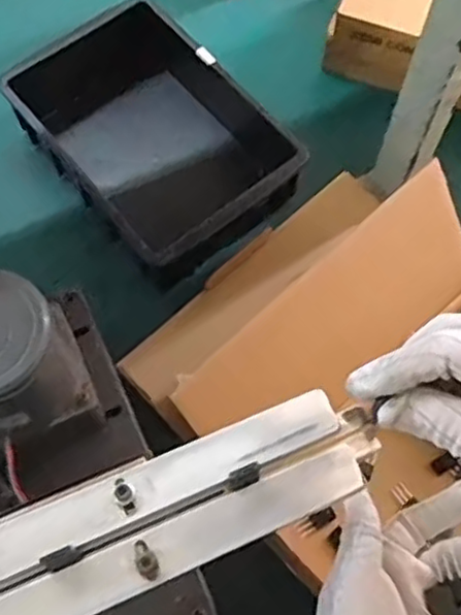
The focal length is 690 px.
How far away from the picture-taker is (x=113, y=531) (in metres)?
0.33

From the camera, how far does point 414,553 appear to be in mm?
416

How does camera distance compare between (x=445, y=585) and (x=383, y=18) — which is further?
(x=383, y=18)

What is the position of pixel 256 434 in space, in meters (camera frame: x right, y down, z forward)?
(0.013, 0.065, 0.354)

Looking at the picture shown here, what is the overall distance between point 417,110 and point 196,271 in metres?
0.27

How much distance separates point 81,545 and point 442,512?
0.717ft

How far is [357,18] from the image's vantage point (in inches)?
29.18

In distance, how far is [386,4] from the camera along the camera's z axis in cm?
74.4

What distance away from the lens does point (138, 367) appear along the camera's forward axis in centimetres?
68.1

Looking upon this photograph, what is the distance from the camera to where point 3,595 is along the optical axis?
1.056 feet

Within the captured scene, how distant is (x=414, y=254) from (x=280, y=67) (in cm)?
31.9

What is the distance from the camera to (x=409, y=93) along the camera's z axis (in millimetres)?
672

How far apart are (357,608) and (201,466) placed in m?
0.12

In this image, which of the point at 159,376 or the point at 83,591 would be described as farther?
the point at 159,376

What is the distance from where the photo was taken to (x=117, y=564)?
1.071 feet

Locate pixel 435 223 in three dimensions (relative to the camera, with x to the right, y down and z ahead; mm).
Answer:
(196, -80, 665)

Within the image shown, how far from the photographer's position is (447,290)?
0.69 m

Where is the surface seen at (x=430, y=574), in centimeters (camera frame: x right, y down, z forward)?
(11.9, 15.8, 41.1)

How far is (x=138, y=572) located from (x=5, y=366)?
130 millimetres

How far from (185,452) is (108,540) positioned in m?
0.06

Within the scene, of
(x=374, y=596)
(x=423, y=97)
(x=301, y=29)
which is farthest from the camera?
(x=301, y=29)

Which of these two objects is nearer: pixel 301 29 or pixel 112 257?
pixel 112 257

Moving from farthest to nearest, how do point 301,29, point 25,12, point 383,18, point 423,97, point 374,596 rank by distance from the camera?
point 25,12 > point 301,29 > point 383,18 > point 423,97 > point 374,596
